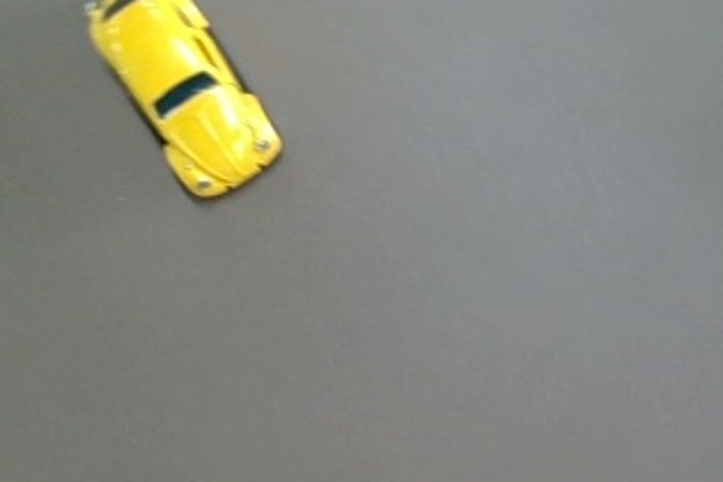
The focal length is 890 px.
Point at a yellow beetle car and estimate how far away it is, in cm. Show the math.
Location: (154, 42)
Edge pixels: (139, 104), (223, 52)
Apparent size = √((223 - 139)² + (104 - 52)²) = 99 px
Real size ≈ 4.3 cm
Distance from the camera = focal length × real size / apparent size = 890 × 4.3 / 99 = 38.7 cm
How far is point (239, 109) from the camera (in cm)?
38.4
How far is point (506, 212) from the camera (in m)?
0.405
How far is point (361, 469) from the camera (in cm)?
39.5
